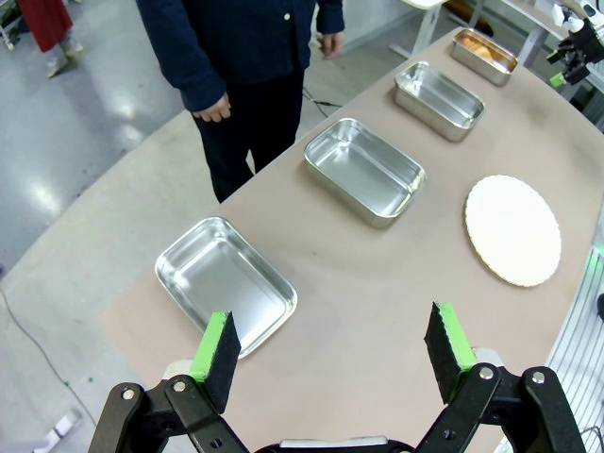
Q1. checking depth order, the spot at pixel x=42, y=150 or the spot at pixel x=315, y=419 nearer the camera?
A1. spot at pixel x=315, y=419

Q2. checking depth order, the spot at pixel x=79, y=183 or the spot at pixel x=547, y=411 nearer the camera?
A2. spot at pixel x=547, y=411

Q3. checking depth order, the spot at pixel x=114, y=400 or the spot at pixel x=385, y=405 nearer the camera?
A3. spot at pixel x=114, y=400

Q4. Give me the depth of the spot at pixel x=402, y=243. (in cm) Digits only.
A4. 53.6

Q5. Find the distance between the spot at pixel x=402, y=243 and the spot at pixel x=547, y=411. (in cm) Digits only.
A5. 47.6

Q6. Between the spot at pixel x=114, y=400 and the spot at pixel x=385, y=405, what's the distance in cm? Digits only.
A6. 42.7

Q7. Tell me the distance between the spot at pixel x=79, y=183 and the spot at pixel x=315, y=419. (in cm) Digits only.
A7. 175.3

